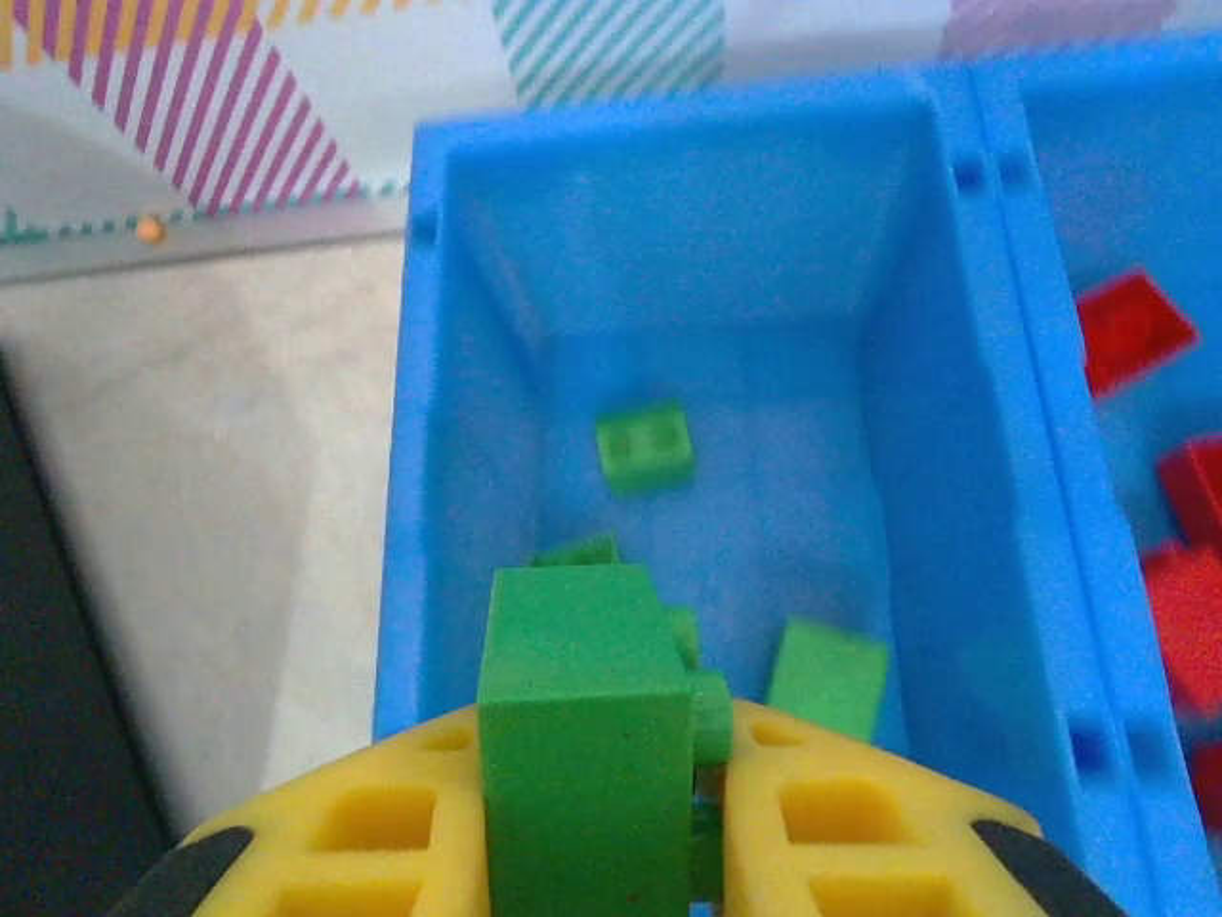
Operator: What's the grasp width for the green lego located at (646, 453)? Tell me briefly.
Robot: Just about 3.2 centimetres.
Operator: The green lego located at (646, 453) is how far from the camera? Tell me briefly.
Robot: I'd say 26.1 centimetres.
Operator: How far off is the blue tray located at (787, 258) from whoever took this picture? Tell me briefly.
Robot: 25.4 centimetres or so.
